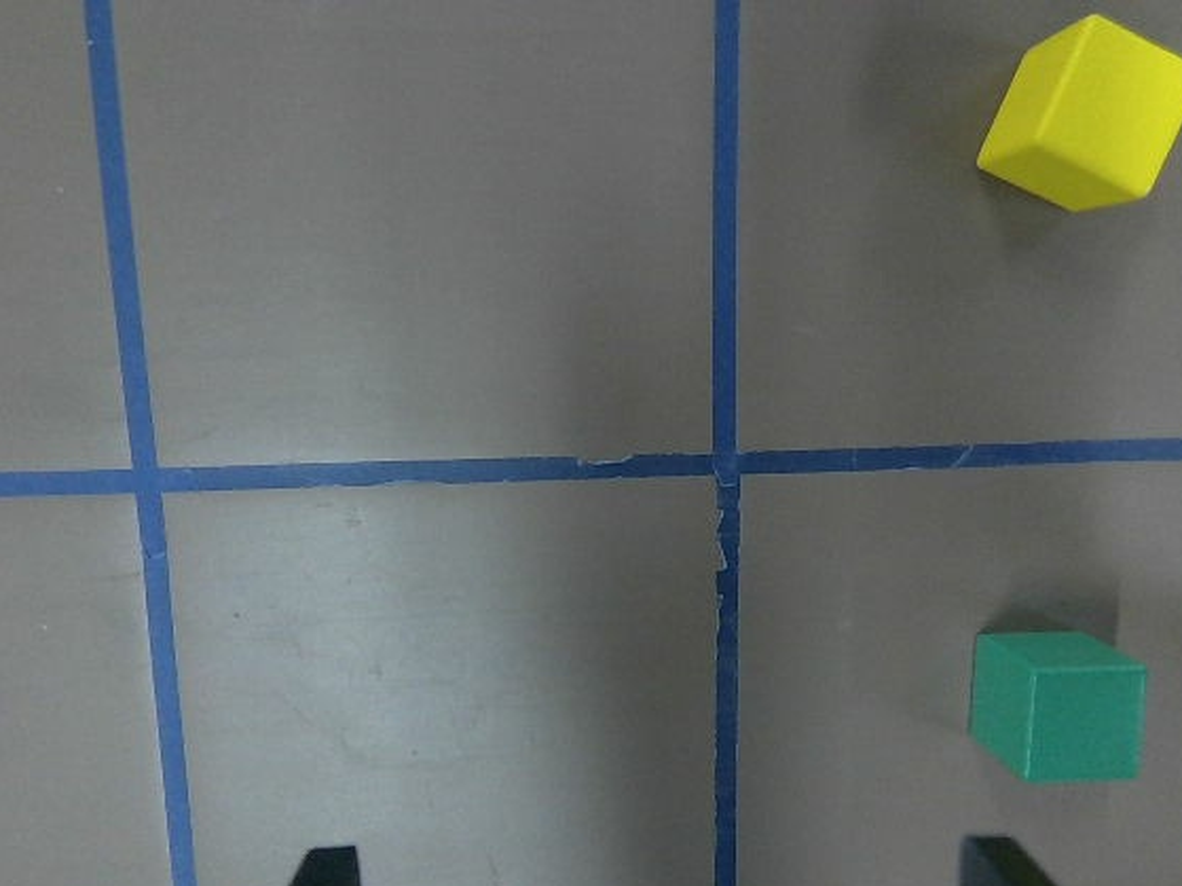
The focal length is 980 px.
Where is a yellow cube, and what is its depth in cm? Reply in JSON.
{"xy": [1094, 106], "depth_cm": 35.4}
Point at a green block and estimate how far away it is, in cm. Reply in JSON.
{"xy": [1058, 703], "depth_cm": 39.4}
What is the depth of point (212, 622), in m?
0.417
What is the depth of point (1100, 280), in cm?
41.6
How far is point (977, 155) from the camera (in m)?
0.403
